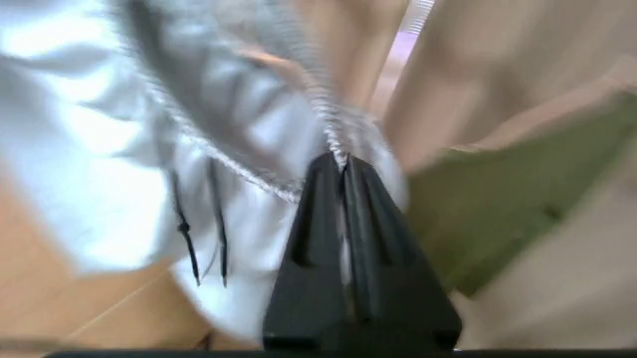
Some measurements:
From this vantage point, how far off is the spot at column 93, row 284? Measure in millimeters. 1079 mm.
Say the depth of the spot at column 83, row 339. Measure in millimeters. 989 mm.
what depth is the spot at column 102, row 288 at
Measure in millimeters. 1080 mm.
For this image, determine the depth of the spot at column 85, row 284. Measure in millimeters. 1075 mm.
Next, the distance between the spot at column 102, row 288 and the spot at column 85, row 284. Measure in millimeters. 56 mm.
How far back from the lens is the spot at column 60, row 309? Measure in millimeters. 1025 mm.
